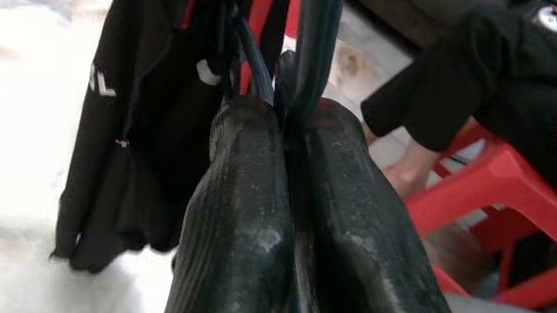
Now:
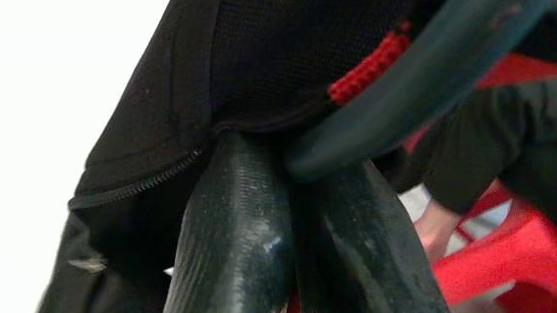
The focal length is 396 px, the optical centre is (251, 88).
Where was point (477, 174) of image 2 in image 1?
[456, 110]
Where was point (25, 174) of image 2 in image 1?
[16, 128]
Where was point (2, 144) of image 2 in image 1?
out of view
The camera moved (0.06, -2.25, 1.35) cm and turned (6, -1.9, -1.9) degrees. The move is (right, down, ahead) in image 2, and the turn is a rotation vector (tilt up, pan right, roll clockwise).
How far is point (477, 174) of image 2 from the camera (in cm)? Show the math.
In image 1: (456, 110)
Lens distortion: small
With the camera's turn undone = (456, 110) rotated by (-6, 1.9, 1.9) degrees = (474, 160)
Disparity in y = 160 − 174 = -14 px
Pixels from centre = 160 − 88 = 72 px
Depth = (focal length × move down − pixels from centre × move ahead) ÷ disparity = (396 × (-2.25) − 72 × 1.35) ÷ (-14) = (-891 − 97.2) ÷ (-14) = -988.2 ÷ (-14) = 70.6 cm
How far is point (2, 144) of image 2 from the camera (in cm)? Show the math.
In image 1: out of view, so can't triangulate
Estimated depth ≈ 80.5 cm
